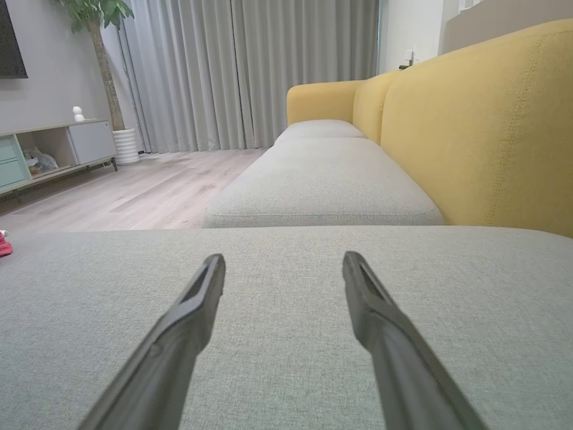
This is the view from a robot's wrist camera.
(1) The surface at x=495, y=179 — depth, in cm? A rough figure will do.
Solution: 57 centimetres
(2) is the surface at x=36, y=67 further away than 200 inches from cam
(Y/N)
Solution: N
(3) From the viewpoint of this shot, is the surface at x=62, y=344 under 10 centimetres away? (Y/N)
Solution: N
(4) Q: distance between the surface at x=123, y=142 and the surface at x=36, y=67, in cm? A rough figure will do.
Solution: 93 centimetres
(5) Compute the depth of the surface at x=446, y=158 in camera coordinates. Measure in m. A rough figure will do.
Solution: 0.74 metres
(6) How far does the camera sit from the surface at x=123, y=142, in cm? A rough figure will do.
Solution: 317 centimetres
